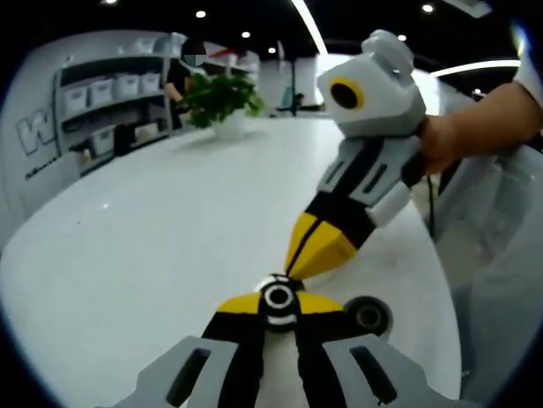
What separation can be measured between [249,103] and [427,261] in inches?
29.09

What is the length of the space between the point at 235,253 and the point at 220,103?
626mm

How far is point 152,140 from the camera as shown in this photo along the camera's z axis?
6.863ft

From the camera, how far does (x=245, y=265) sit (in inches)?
6.87

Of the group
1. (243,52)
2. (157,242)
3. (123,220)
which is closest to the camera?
(157,242)

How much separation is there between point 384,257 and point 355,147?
12.0 cm

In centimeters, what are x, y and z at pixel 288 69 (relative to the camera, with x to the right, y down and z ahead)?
(44.2, -357.4, 405.9)

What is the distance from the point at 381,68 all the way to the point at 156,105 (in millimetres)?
3096

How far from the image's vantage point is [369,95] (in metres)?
0.098

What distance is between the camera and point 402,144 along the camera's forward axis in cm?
10.4

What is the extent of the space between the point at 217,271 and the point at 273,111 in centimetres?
197.4

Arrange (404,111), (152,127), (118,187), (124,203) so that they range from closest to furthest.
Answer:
1. (404,111)
2. (124,203)
3. (118,187)
4. (152,127)

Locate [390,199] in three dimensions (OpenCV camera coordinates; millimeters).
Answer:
(72, -3, 97)

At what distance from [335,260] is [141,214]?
296 millimetres

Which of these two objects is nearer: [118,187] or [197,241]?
[197,241]

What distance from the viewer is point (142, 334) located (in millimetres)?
99

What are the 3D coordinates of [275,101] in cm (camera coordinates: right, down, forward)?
(10.0, -280.0, 459.0)

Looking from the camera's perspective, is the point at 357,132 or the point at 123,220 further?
the point at 123,220

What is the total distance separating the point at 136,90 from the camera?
1377mm

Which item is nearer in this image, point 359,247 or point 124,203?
point 359,247

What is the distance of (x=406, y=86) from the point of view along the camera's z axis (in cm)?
8.6

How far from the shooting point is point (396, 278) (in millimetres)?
144

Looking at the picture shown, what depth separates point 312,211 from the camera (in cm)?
14.3
